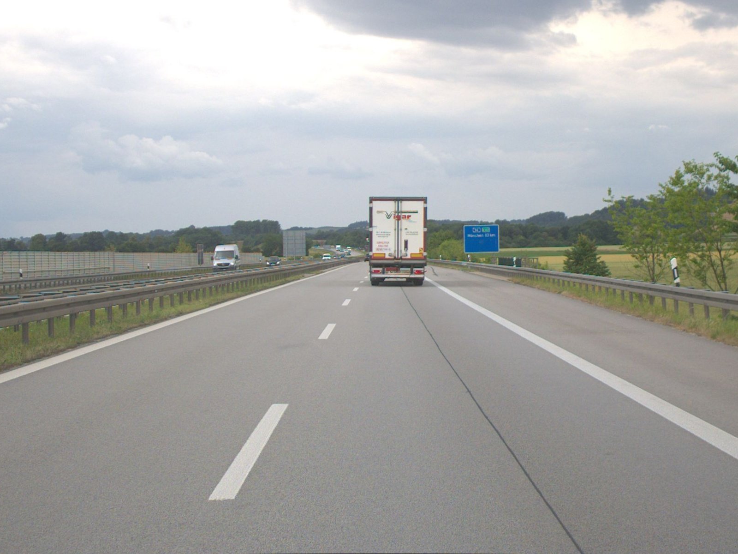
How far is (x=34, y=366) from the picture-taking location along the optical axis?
20.3 meters

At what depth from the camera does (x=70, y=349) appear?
24.0 m

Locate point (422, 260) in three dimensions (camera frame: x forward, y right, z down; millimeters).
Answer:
(69971, 2385, -730)

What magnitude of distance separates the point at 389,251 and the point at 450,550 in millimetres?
61969

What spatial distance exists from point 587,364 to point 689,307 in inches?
658

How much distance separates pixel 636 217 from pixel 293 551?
219 feet

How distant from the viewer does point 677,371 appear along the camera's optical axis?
1999 cm

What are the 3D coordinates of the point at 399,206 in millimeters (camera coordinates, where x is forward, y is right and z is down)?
(69920, 1352, -3104)

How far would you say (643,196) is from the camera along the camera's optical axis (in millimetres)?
75200

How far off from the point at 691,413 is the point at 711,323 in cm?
1578

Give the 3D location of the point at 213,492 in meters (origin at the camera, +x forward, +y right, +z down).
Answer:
(10.06, -0.99, 1.36)

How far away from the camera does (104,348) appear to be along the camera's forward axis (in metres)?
24.1

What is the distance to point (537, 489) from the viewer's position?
400 inches

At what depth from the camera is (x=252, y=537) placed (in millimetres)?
8395

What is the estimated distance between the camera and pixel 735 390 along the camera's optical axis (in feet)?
57.2

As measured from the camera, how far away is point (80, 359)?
21970 mm

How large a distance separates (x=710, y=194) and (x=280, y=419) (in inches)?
1720
